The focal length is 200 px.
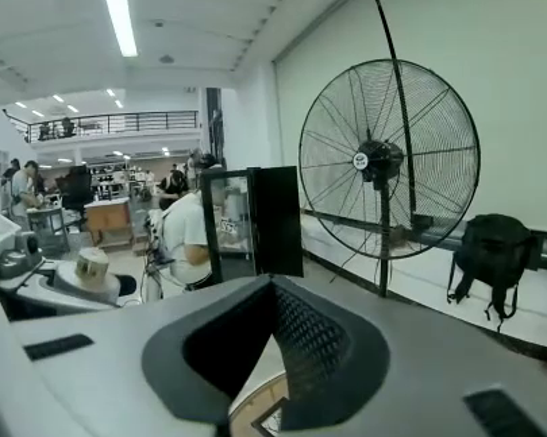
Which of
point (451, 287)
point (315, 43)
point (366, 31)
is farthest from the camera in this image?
point (315, 43)

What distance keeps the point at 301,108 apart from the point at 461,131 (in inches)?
79.10

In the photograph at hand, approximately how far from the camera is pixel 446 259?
1.099 metres

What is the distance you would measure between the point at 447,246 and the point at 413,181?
36.29 inches

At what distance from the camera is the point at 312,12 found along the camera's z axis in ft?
4.593

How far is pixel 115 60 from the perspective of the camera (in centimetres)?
195.6

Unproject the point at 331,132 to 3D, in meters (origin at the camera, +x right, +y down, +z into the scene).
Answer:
(0.252, -0.362, 0.807)

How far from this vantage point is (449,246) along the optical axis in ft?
3.881

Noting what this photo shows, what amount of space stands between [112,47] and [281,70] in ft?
7.803

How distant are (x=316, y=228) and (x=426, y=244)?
147.0 centimetres

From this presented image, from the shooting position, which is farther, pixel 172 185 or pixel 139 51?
pixel 172 185

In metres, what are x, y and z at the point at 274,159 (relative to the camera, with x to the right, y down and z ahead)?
(0.019, -0.814, 2.764)

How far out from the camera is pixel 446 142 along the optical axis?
536 millimetres

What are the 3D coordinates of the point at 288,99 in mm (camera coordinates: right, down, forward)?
(195, -1535, 2351)

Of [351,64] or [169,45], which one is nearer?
[351,64]

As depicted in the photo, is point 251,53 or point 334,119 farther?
point 251,53

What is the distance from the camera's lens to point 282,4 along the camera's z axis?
4.889 feet

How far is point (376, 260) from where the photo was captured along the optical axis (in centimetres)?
147.2

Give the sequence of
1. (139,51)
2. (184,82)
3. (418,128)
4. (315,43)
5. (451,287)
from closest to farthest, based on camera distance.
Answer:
(418,128) < (451,287) < (315,43) < (139,51) < (184,82)

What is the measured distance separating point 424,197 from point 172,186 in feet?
11.603

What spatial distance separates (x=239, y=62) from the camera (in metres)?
2.799

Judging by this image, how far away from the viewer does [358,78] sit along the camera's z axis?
65.3 centimetres

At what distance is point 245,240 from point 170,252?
513mm
